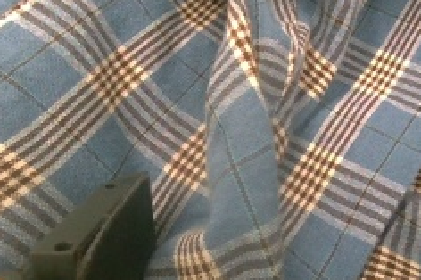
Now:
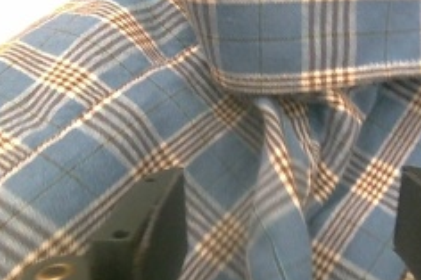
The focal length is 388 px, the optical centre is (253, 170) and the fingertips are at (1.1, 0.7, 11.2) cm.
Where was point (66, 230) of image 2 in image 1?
[8, 147]
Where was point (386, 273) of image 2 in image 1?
[399, 174]
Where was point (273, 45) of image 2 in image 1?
out of view
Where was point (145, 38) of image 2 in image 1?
out of view
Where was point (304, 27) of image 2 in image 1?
out of view
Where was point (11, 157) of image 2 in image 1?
out of view
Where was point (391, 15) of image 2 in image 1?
out of view
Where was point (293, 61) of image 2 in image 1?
out of view
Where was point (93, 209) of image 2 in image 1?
[41, 124]
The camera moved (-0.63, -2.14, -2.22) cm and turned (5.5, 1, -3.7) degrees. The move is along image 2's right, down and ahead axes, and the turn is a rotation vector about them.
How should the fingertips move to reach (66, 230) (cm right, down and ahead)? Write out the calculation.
In image 1: (8, 147)
Lens distortion: small
Corrected for the turn = (8, 147) rotated by (-5.5, -1, 3.7) degrees = (0, 168)
Disparity in x = 0 - 66 = -66 px
Pixels from centre = 0 - 253 = -253 px
Depth = (focal length * move right - pixels from centre * move ahead) / disparity = (388 * (-0.63) - (-253) * (-2.22)) / (-66) = (-244.44 - 561.66) / (-66) = -806.1 / (-66) = 12.2 cm
Right of the camera = (x - centre x) * depth / focal length = (66 - 253) * 12.2 / 388 = -5.9 cm
Down from the camera = (y - centre y) * depth / focal length = (230 - 170) * 12.2 / 388 = 1.9 cm
Offset = (right, down, depth) - fingertips = (-5.9, 1.9, 12.2) - (1.1, 0.7, 11.2) = (-7.0, 1.2, 1.0) cm
Between the fingers? no
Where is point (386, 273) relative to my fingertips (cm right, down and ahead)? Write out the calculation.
In image 1: (399, 174)
Lens distortion: small
Corrected for the turn = (399, 174) rotated by (-5.5, -1, 3.7) degrees = (391, 220)
Disparity in y = 220 - 273 = -53 px
Pixels from centre = 220 - 170 = 50 px
Depth = (focal length * move down - pixels from centre * move ahead) / disparity = (388 * (-2.14) - 50 * (-2.22)) / (-53) = (-830.32 - (-111)) / (-53) = -719.32 / (-53) = 13.6 cm
Right of the camera = (x - centre x) * depth / focal length = (386 - 253) * 13.6 / 388 = 4.7 cm
Down from the camera = (y - centre y) * depth / focal length = (273 - 170) * 13.6 / 388 = 3.6 cm
Offset = (right, down, depth) - fingertips = (4.7, 3.6, 13.6) - (1.1, 0.7, 11.2) = (3.6, 2.9, 2.4) cm
Between the fingers? no
